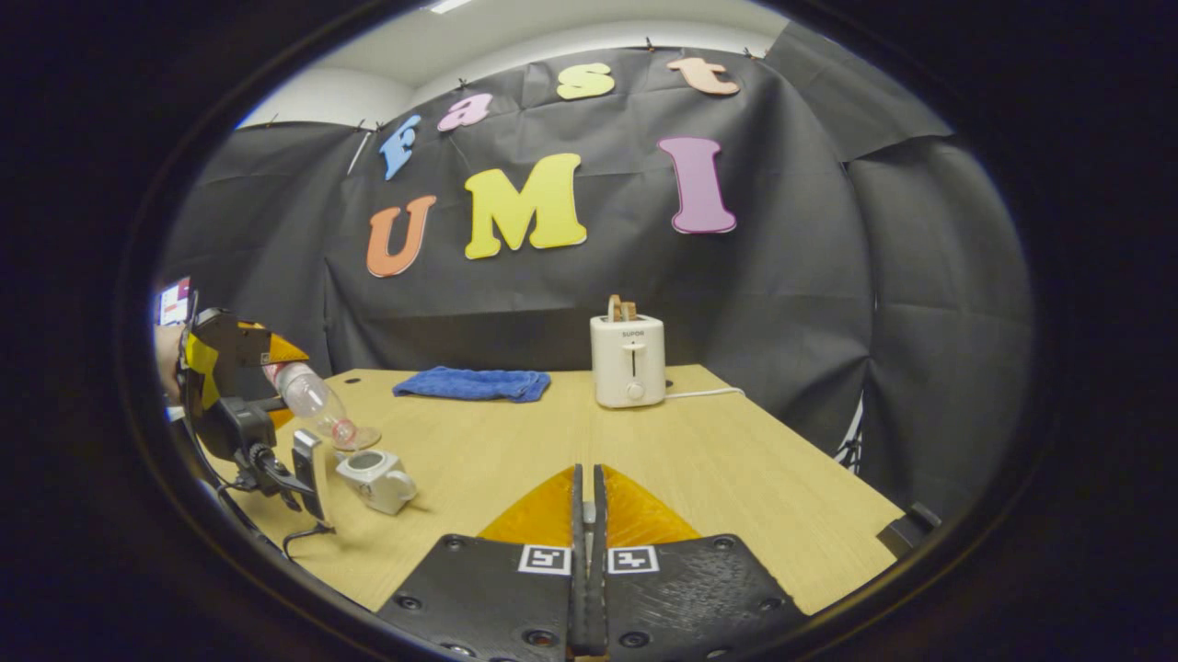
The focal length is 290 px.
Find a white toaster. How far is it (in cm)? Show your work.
Pixel: (628, 341)
Edge pixels: (592, 363), (664, 359)
Size in the image = sqrt((664 - 592)^2 + (363 - 359)^2) = 72 px
True size ≈ 12.8 cm
Distance = focal length * true size / size in the image = 290 * 12.8 / 72 = 51.6 cm
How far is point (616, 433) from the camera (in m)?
0.41
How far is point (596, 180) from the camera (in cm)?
67.0
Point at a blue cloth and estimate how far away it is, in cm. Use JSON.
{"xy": [444, 382], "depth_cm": 62.5}
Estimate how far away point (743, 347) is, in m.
0.68
